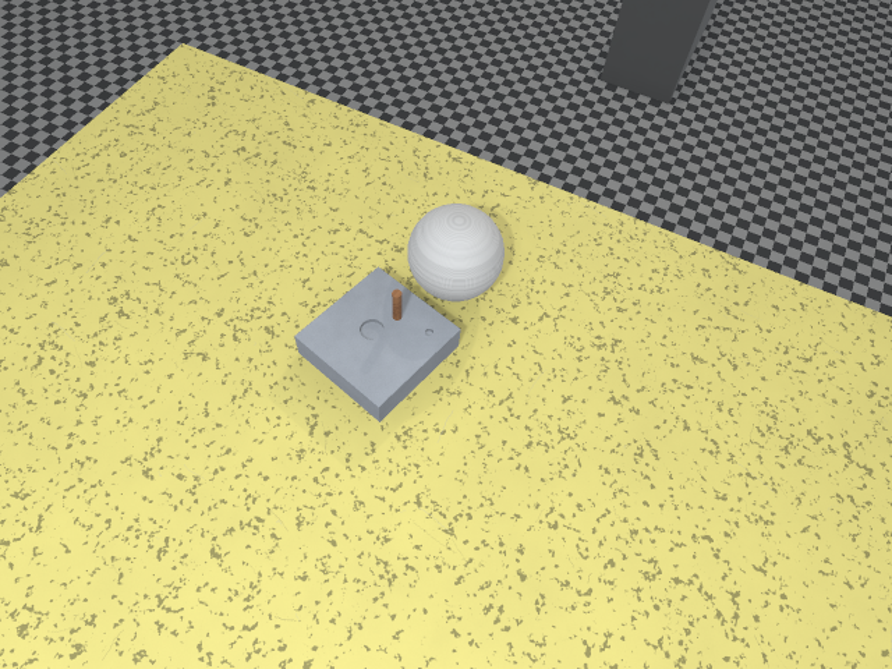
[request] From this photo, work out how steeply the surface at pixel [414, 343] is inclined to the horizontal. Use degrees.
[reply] 0 deg
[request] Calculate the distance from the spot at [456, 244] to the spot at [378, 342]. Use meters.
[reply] 0.080 metres
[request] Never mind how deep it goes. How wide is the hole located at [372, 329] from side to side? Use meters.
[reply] 0.016 metres
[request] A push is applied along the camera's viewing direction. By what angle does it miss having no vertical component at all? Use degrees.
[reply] 58 deg
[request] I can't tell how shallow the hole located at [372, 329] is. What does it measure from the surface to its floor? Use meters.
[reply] 0.004 metres
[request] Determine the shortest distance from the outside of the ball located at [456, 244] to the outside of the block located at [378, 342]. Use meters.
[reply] 0.007 metres
